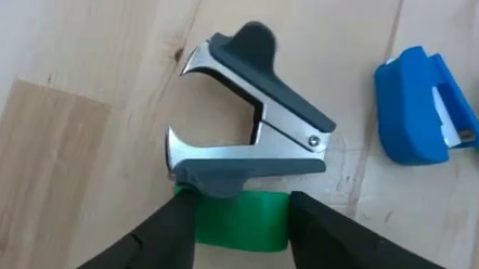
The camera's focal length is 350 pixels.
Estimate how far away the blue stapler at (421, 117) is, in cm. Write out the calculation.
Actual size ~ 3.8 cm
Opposite edges: (388, 61), (446, 160)
Size in pixels = sqrt((446 - 388)**2 + (160 - 61)**2) = 115 px
Distance = focal length * actual size / size in pixels = 350 * 3.8 / 115 = 11.6 cm
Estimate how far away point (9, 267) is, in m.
0.123
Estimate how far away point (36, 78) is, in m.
0.129
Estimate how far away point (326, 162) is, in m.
0.128
